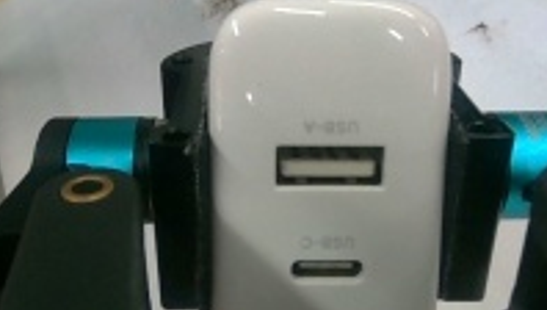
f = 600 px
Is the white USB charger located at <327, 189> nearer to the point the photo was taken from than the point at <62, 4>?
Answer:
Yes
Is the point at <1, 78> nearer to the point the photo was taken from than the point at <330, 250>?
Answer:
No
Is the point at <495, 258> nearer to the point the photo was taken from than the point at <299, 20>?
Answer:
No
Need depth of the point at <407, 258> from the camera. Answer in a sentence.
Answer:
The picture puts the point at <407, 258> at a depth of 70 mm.
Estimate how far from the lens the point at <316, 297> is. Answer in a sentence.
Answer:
The point at <316, 297> lies at roughly 71 mm from the camera.
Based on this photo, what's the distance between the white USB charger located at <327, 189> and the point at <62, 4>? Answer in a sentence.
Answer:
Going straight from the white USB charger located at <327, 189> to the point at <62, 4> covers 426 mm.
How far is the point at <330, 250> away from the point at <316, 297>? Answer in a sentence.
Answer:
The point at <316, 297> lies at a distance from the point at <330, 250> of about 6 mm.
